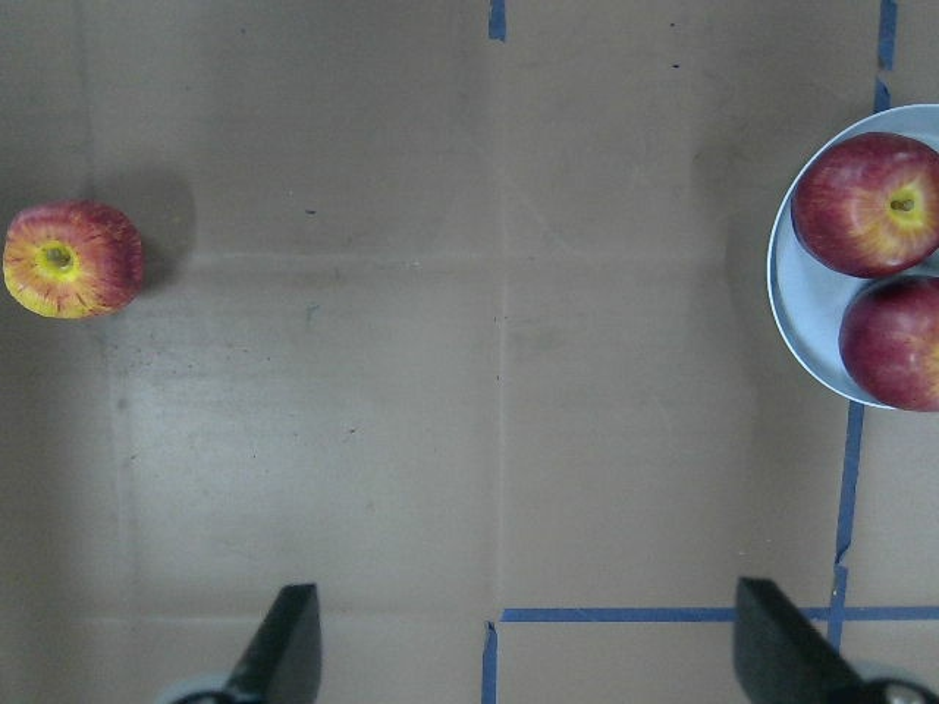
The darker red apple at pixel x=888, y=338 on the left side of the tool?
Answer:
nope
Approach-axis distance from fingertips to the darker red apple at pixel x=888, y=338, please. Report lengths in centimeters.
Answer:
23.0 cm
